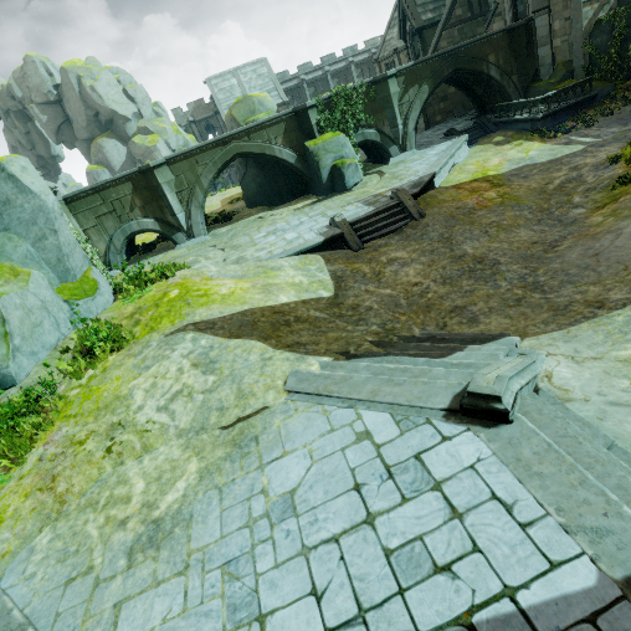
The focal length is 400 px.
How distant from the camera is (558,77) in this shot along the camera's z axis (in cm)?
2379

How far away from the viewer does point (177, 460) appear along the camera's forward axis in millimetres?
7387

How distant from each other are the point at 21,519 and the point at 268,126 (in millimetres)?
21442

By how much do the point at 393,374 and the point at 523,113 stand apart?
24.3 metres

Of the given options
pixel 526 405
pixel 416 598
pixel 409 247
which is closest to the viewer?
pixel 416 598

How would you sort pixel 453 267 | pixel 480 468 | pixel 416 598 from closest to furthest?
pixel 416 598, pixel 480 468, pixel 453 267

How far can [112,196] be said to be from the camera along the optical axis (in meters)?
22.3

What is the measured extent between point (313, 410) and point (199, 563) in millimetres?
2830

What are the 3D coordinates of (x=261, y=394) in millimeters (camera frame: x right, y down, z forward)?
(-1076, 1569, 8051)

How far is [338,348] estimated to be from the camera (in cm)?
929

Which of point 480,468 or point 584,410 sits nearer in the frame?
point 480,468

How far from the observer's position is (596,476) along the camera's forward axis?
14.9 ft

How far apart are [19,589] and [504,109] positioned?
3013 centimetres

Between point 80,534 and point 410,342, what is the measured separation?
283 inches

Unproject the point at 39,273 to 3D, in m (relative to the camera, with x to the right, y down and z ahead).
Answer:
(-8.38, -1.28, 12.23)

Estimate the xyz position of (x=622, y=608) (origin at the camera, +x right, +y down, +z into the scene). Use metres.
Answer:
(2.71, 2.57, 3.53)

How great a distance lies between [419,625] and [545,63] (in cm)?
3128

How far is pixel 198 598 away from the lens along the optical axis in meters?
5.02

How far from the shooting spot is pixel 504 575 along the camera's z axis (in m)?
4.05

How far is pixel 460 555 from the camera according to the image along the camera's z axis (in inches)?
171

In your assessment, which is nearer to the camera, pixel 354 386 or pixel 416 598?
pixel 416 598

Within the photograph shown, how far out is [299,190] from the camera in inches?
1002

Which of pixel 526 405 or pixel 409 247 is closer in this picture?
pixel 526 405
